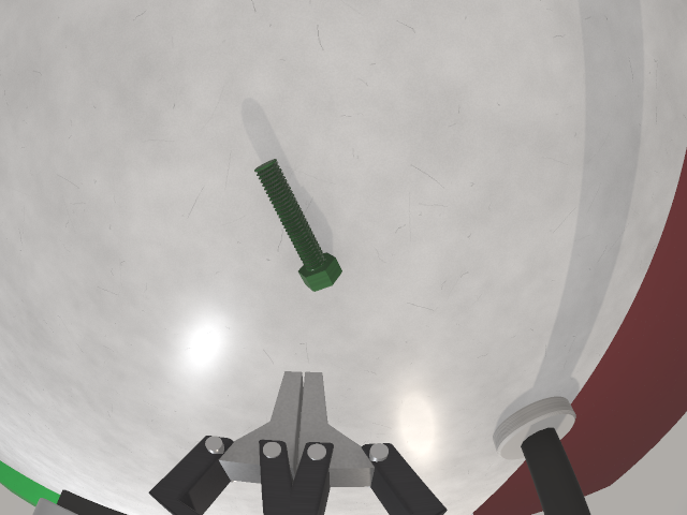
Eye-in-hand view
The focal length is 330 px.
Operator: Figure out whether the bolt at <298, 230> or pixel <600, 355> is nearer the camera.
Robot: The bolt at <298, 230>
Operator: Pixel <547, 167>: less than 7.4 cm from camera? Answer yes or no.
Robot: No
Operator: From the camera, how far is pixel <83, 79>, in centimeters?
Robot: 12.5 cm
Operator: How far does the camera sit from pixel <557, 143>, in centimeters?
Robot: 14.8 cm
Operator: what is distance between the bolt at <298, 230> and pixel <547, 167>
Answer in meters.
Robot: 0.138 m
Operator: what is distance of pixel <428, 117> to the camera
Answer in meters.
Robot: 0.144 m
